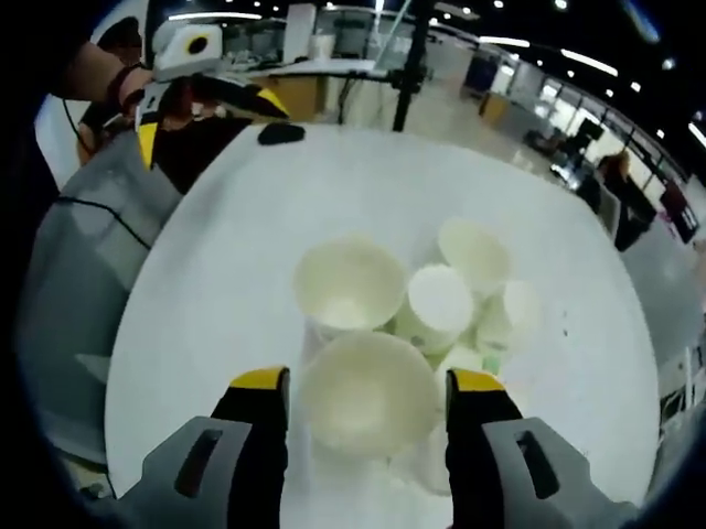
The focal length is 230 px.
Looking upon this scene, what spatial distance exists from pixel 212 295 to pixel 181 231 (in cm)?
12.7

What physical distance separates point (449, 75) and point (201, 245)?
232.47 inches

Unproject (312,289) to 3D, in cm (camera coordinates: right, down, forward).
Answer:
(-3.3, 1.3, 14.6)

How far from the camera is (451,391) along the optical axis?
0.09 m

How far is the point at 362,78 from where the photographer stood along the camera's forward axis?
380 mm

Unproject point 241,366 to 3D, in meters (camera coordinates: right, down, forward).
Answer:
(-0.109, 0.087, 0.174)

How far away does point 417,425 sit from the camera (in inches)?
3.95

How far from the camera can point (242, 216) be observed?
276 millimetres

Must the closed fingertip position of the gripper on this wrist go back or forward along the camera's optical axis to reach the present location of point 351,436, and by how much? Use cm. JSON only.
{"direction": "back", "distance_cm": 3.3}

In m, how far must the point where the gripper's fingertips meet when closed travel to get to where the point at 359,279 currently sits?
0.06

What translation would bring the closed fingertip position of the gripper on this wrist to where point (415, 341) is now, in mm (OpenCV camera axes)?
(24, -5, 27)

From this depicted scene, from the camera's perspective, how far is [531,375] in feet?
0.66

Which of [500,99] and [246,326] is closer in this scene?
[246,326]

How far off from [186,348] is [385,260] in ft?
0.67

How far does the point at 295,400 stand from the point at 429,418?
0.381 ft

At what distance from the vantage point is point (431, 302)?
0.15m

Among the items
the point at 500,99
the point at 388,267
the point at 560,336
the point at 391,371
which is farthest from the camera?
the point at 500,99

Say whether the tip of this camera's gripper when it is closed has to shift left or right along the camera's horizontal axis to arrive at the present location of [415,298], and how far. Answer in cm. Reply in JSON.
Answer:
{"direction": "right", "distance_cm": 2.1}

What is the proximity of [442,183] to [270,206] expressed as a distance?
29.6 cm

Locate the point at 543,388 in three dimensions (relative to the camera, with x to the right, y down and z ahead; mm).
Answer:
(214, 144, 192)

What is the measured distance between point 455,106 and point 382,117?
3253 mm

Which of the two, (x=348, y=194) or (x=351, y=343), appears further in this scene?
(x=348, y=194)

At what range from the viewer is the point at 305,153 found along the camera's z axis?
0.39 meters

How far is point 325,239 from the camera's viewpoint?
272 millimetres

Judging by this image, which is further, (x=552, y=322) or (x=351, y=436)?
(x=552, y=322)

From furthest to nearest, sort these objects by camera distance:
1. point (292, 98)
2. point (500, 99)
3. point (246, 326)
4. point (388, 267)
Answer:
point (500, 99) > point (292, 98) > point (246, 326) > point (388, 267)

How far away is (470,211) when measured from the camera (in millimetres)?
355
